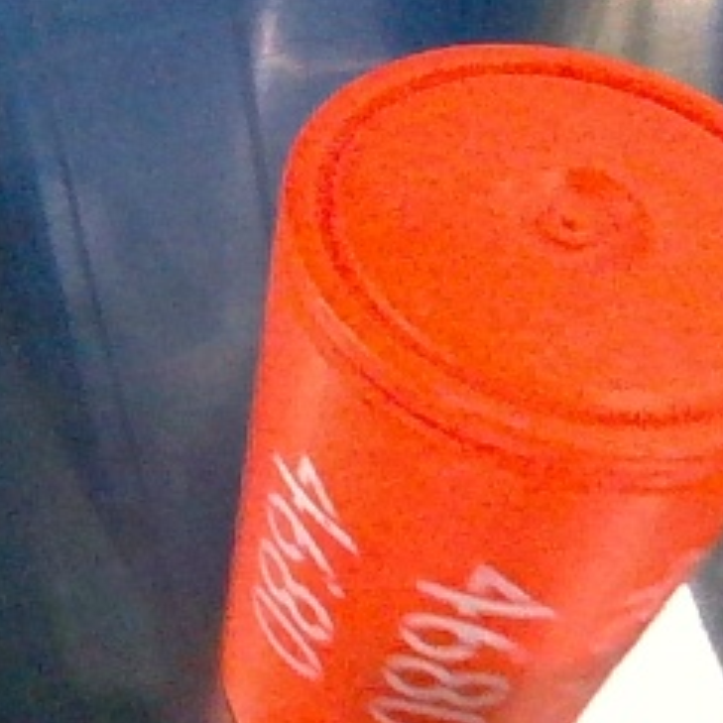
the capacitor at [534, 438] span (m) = 0.084
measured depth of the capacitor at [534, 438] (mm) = 87
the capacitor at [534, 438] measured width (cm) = 4.6
